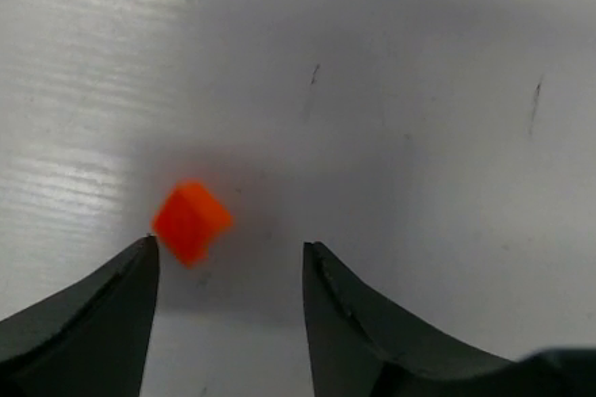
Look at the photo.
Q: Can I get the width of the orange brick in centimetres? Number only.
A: 1.9
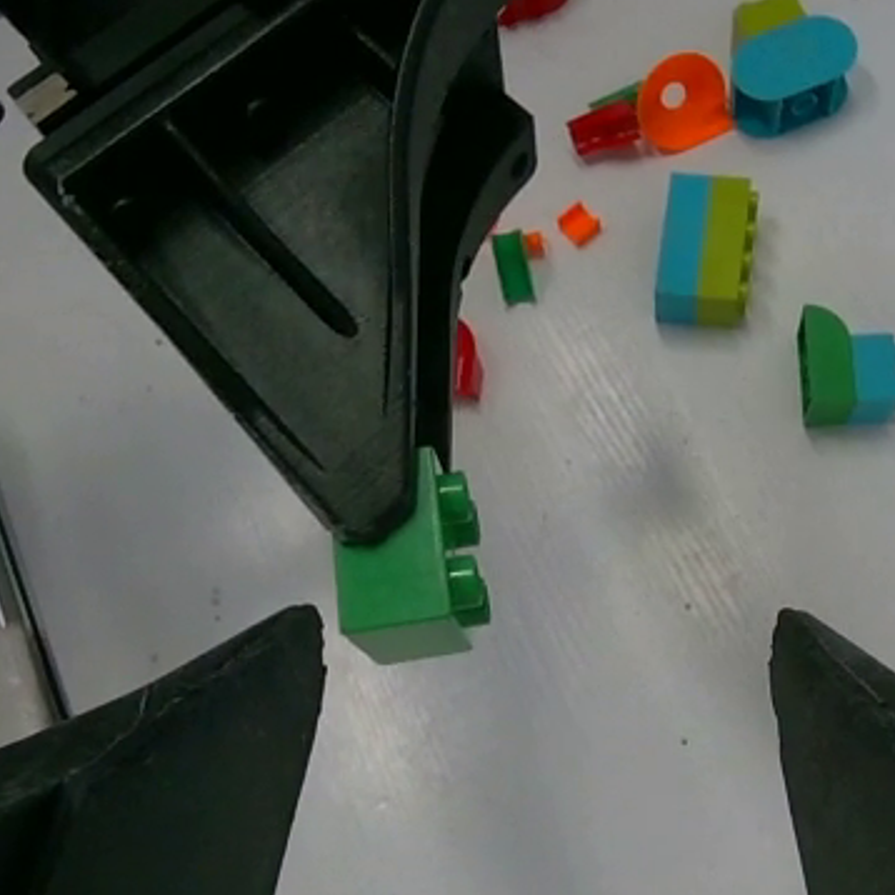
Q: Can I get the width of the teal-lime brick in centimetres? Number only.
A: 4.1
